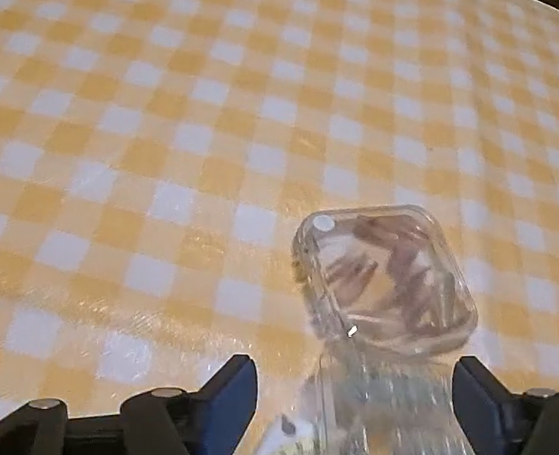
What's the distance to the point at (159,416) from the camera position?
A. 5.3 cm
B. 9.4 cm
B

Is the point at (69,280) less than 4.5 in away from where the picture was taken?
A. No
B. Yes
A

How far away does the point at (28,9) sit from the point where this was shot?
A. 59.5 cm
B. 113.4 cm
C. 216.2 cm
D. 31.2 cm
D

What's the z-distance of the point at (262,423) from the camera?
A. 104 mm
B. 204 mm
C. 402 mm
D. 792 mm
B

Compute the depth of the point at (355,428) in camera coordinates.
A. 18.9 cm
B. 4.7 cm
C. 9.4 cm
A

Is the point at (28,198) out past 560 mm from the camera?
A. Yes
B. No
B

